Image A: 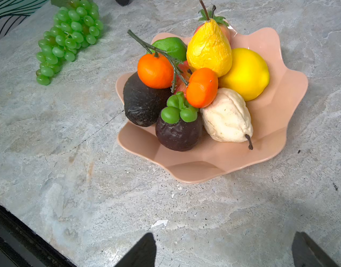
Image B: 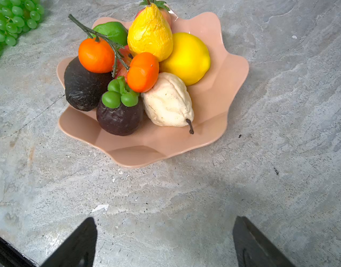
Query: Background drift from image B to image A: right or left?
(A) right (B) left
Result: A
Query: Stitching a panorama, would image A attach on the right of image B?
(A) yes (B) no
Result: B
